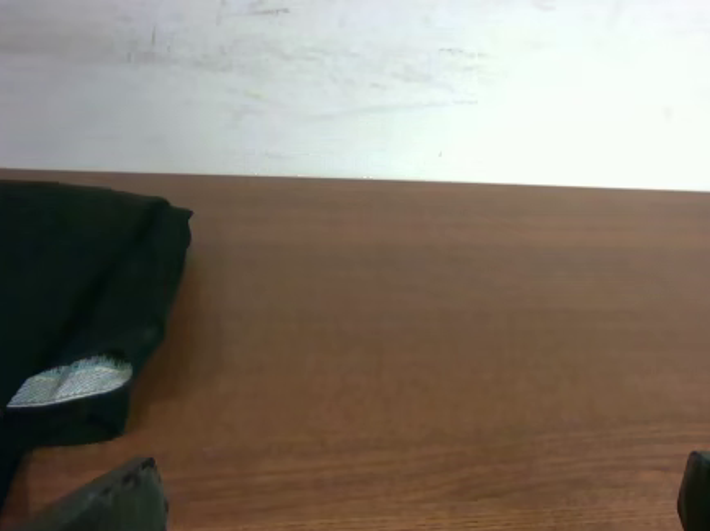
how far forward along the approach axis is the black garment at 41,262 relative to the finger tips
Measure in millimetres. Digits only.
222
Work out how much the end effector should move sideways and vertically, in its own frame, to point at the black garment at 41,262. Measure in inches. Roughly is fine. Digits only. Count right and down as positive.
[-9, 2]
